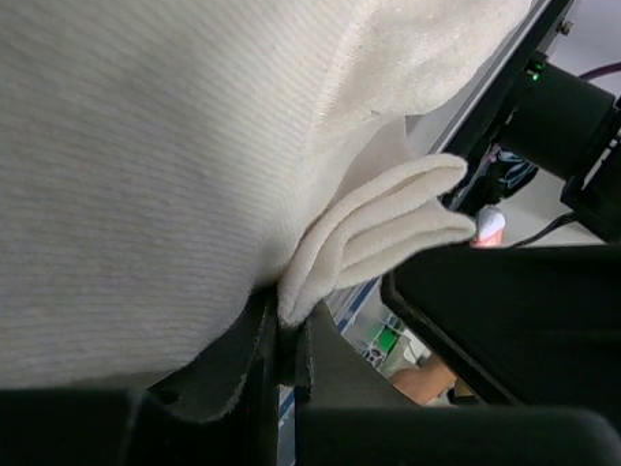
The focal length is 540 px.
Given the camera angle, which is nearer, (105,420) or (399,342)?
(105,420)

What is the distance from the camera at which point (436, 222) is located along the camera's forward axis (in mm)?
149

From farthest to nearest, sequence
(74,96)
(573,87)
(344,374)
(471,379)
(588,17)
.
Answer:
(588,17) → (573,87) → (471,379) → (344,374) → (74,96)

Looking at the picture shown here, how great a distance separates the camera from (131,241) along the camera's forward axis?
83 mm

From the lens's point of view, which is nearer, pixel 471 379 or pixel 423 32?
pixel 423 32

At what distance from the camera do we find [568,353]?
0.140 meters

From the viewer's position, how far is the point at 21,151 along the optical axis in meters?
0.063

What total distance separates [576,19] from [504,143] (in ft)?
1.156

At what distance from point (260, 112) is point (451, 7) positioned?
0.065 meters

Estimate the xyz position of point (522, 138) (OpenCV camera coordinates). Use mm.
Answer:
(140, -63, 351)

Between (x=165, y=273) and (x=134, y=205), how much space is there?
16 millimetres

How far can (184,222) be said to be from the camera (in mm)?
92

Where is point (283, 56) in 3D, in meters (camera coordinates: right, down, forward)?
(-0.005, -0.031, 0.093)

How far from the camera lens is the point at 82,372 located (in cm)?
8.2

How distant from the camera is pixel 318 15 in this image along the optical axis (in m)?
0.096

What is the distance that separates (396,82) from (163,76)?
2.69 inches

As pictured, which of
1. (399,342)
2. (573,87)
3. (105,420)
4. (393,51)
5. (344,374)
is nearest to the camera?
(105,420)

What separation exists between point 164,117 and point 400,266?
0.304ft

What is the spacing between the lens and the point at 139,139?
75mm

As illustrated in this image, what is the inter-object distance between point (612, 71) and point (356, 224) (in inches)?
23.73

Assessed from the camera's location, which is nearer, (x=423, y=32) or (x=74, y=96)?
(x=74, y=96)

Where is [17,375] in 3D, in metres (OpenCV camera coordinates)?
(-0.039, 0.019, 0.071)

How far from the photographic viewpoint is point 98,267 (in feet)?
0.259
